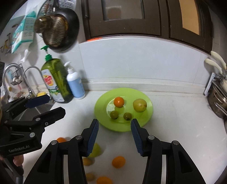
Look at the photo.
Prompt: With the gripper opened to 3.4 centimetres, will the yellow-green pear located at (140,105) fit between the fingers? Answer yes or no.
Response: No.

Prompt: the yellow-green pear located at (140,105) vs the green apple located at (96,150), which is further away
Reply in plain English.
Response: That would be the yellow-green pear.

Prompt: Distance from the yellow-green pear located at (140,105) to the lime green plate located at (147,117)? Reply in plain English.
Response: ~4.9 centimetres

